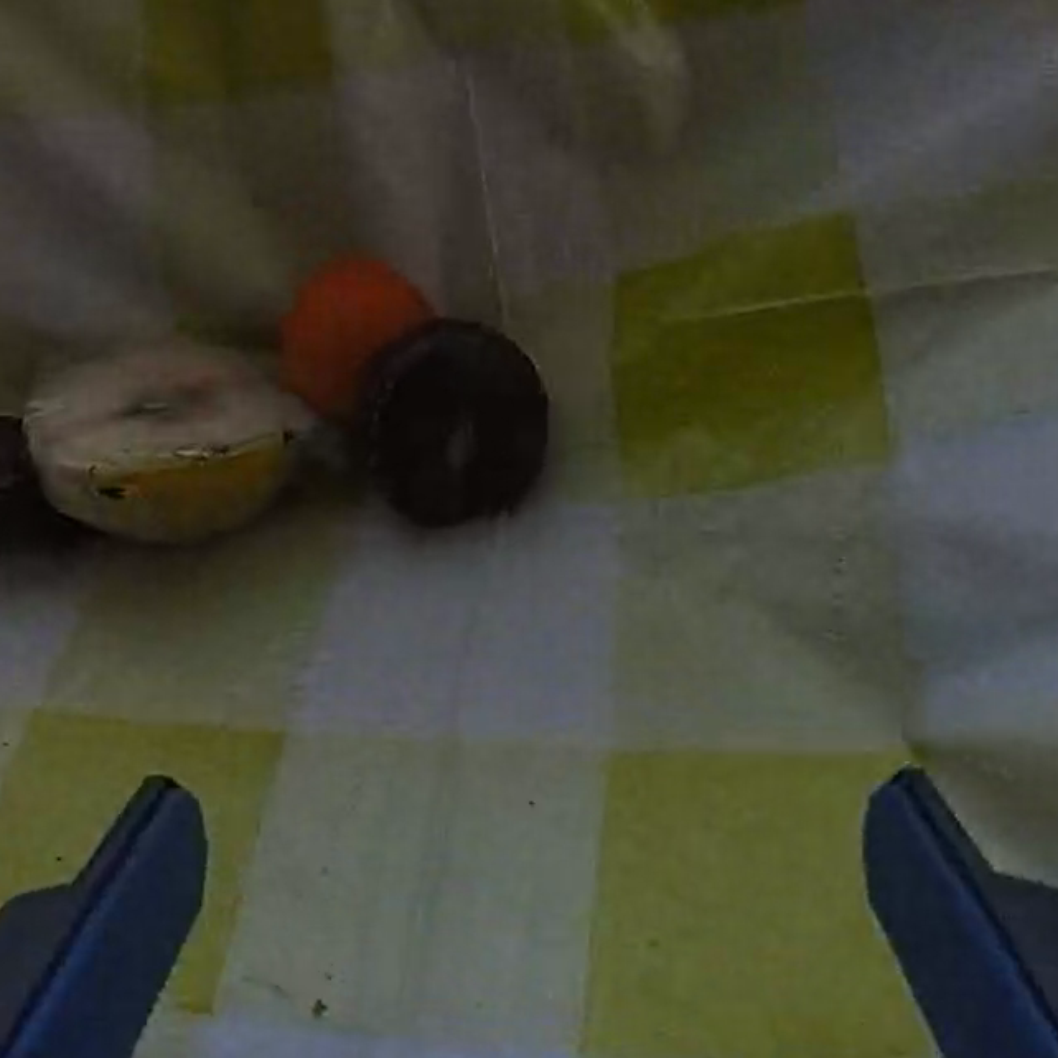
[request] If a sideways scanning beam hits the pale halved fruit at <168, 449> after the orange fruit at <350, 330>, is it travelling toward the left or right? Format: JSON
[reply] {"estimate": "left"}
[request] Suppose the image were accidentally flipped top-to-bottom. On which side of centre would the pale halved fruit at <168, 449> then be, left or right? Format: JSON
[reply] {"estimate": "left"}
